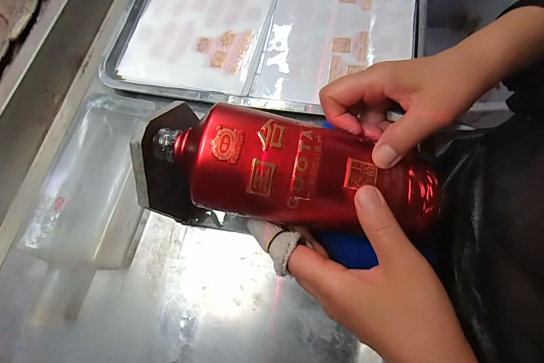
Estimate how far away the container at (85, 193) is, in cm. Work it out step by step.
Edge pixels: (141, 99), (43, 324)
True size ≈ 25.5 cm
Size in pixels = sqrt((141 - 43)^2 + (324 - 99)^2) = 245 px
Focal length ≈ 310 px
Depth = focal length * true size / size in pixels = 310 * 25.5 / 245 = 32.3 cm
